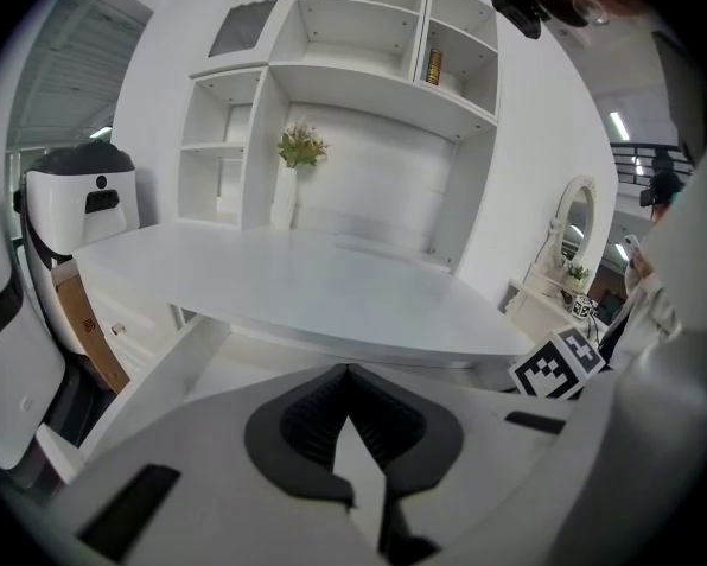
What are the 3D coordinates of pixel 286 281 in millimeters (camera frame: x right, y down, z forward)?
(-104, -2, 267)

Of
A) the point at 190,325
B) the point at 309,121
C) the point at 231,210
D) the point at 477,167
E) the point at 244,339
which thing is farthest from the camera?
the point at 231,210

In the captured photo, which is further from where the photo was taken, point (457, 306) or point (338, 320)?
point (457, 306)

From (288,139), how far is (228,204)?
0.403 meters

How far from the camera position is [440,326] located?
25.4 centimetres

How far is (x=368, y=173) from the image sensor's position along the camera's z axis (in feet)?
2.069

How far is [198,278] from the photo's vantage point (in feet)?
0.686

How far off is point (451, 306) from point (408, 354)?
18.8 centimetres

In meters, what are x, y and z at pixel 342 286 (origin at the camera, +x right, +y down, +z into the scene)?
(-0.019, 0.006, 0.300)

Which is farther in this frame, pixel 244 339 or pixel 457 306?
pixel 457 306

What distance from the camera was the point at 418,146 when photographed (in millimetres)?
584

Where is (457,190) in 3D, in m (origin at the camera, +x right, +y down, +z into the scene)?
(0.391, -0.344, 0.577)

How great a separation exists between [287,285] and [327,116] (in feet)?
2.269

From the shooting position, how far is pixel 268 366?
26.1 centimetres

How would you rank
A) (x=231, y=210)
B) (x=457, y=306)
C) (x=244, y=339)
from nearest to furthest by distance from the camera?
(x=244, y=339), (x=457, y=306), (x=231, y=210)

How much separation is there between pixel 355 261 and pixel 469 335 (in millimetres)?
291

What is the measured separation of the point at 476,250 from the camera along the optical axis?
2.561 ft

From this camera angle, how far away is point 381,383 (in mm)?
83

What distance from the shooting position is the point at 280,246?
41.7cm

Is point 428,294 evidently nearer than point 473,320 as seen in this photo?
No

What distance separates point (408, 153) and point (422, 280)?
528mm

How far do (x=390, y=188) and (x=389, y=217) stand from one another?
0.119 m

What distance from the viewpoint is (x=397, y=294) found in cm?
32.1
